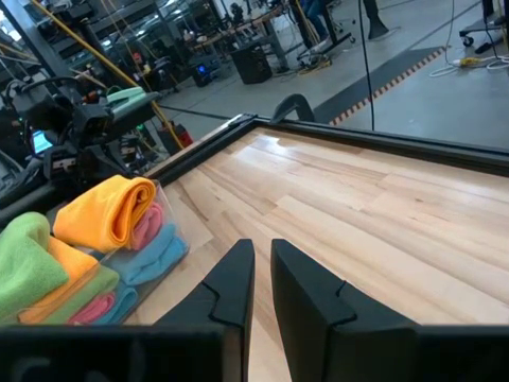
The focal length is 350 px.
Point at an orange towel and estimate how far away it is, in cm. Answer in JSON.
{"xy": [95, 222], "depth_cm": 41.8}
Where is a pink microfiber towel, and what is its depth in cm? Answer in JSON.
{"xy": [145, 231], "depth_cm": 45.0}
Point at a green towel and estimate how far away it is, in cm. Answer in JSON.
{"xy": [9, 275], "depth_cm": 36.6}
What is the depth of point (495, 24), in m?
2.65
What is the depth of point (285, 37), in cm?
522.8
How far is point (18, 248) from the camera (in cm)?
37.9
